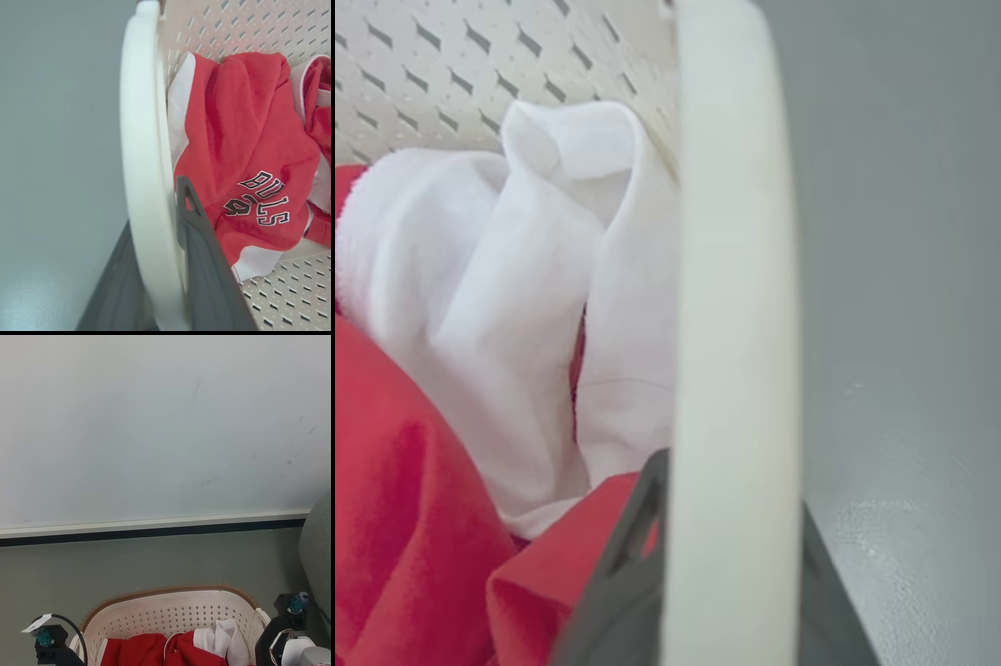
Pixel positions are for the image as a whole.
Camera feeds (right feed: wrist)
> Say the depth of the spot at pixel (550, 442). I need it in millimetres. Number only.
162
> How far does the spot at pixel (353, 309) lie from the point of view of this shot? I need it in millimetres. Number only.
158
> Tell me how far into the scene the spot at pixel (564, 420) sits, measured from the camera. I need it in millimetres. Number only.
166
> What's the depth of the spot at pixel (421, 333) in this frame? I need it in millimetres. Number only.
154
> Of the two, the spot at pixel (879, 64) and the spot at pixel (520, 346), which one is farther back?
spot at pixel (879, 64)
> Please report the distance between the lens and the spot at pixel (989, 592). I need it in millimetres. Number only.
224
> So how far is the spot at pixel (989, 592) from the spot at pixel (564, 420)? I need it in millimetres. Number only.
163
